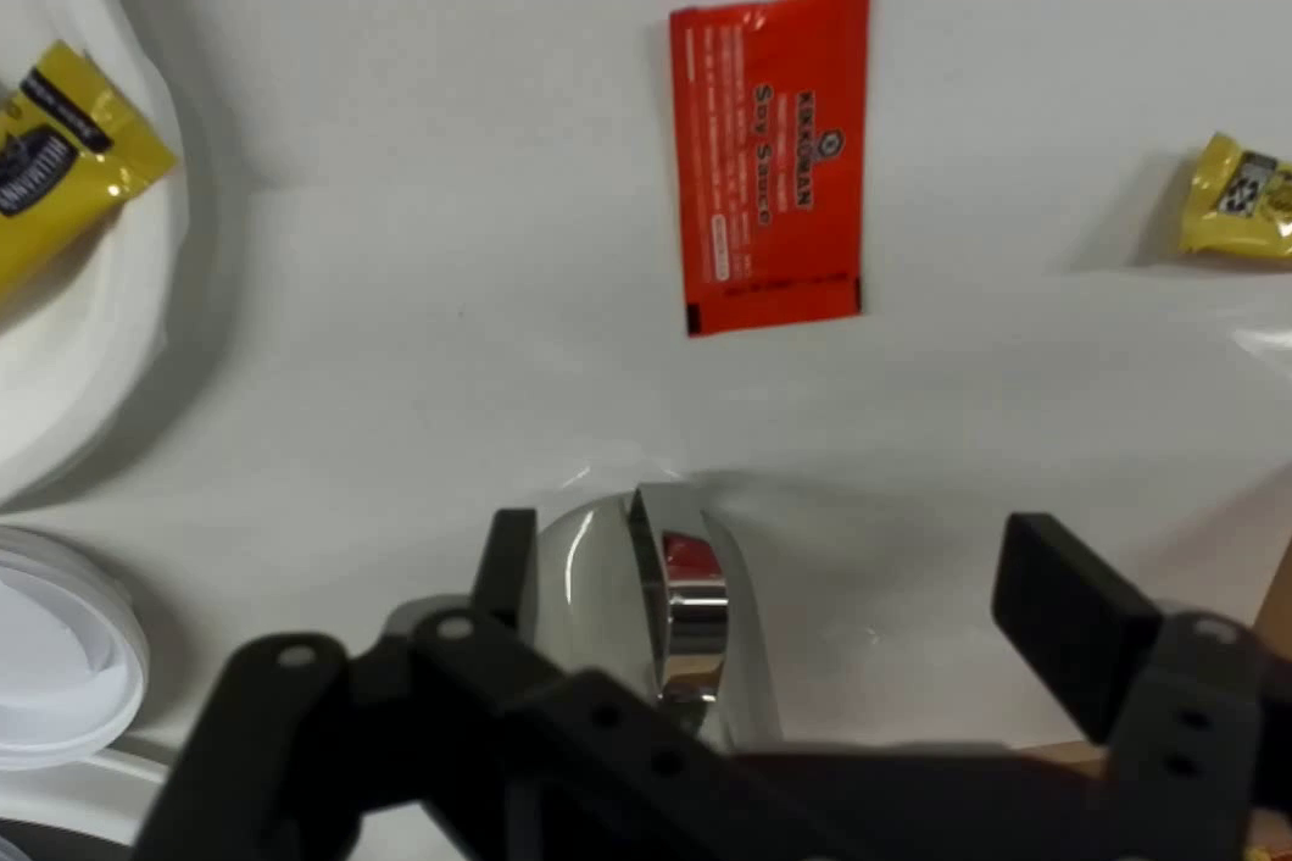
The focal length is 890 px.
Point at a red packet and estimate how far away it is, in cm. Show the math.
Pixel: (768, 56)
Opposite edges: (679, 171), (862, 161)
Span in the image = √((862 - 679)² + (171 - 161)²) = 183 px
Real span ≈ 4.8 cm
Distance = focal length × real span / span in the image = 890 × 4.8 / 183 = 23.3 cm
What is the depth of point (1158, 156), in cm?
23.5
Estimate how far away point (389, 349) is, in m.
0.249
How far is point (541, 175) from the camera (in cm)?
22.7
